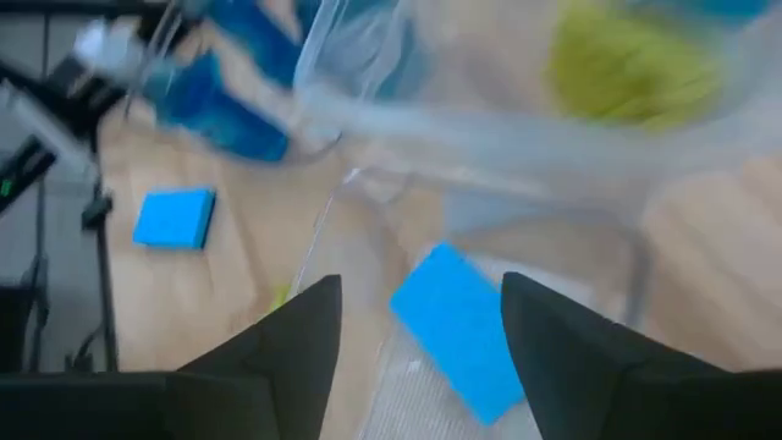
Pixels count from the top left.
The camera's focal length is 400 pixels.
Prompt: Is the blue sponge seen at (446, 298) within a radius of 9 cm around the gripper fingertips?
Response: no

